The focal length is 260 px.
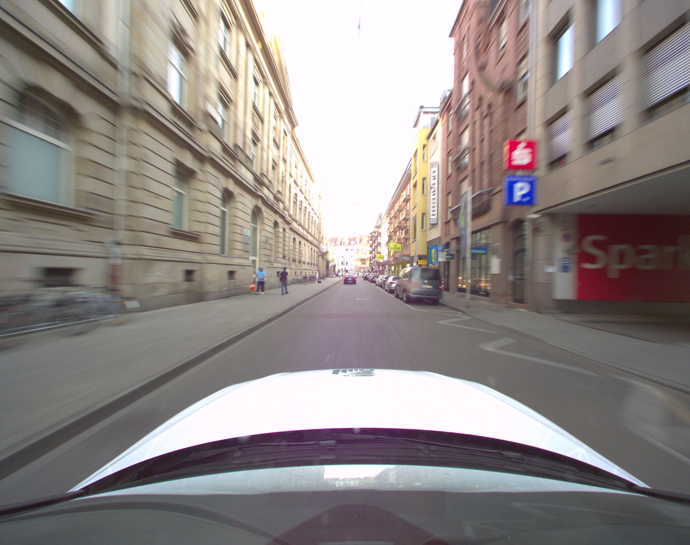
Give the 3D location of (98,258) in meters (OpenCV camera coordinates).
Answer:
(-7.29, -0.36, 7.50)

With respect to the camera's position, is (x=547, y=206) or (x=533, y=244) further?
(x=533, y=244)

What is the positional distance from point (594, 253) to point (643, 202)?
2238 mm

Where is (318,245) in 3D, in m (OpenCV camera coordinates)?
(-6.70, -5.36, 54.74)

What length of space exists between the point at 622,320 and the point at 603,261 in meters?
2.57

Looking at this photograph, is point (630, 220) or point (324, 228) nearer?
point (630, 220)

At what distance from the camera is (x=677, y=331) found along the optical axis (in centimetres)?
758

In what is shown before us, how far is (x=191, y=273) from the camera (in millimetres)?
11024

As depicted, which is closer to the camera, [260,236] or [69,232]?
[69,232]

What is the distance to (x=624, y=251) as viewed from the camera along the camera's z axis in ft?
34.1

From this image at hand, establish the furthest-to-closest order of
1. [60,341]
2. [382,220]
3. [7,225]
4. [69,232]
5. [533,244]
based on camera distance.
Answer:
[382,220] → [533,244] → [69,232] → [7,225] → [60,341]

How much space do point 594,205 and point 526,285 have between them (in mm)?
3781

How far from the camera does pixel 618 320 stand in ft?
29.9

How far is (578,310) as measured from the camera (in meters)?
10.4

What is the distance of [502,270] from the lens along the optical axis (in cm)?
1288

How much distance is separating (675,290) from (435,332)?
11.3 metres

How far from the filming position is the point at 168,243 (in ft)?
31.9

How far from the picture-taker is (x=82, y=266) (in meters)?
7.02

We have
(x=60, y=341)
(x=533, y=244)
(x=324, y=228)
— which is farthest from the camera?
(x=324, y=228)

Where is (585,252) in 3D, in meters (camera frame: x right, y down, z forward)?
(9.50, -0.74, 10.42)

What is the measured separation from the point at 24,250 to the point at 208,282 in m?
5.89

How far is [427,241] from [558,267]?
1684 cm

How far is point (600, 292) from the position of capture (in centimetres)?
1042
